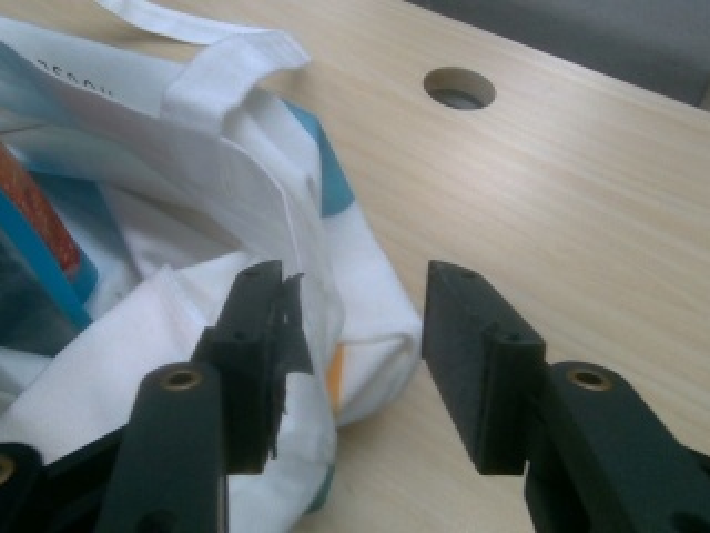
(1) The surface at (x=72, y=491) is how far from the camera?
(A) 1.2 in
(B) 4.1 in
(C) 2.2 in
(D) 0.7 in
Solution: C
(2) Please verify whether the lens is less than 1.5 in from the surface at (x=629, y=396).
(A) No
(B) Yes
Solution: A
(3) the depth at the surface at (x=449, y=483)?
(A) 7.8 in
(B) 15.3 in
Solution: A
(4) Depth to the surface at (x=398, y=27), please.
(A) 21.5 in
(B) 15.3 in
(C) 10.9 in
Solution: B
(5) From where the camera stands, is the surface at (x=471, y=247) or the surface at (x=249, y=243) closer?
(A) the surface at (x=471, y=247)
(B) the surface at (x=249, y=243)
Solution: B
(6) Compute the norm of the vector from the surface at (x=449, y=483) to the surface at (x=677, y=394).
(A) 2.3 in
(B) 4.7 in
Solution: B
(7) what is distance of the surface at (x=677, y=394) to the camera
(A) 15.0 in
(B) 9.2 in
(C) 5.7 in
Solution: B
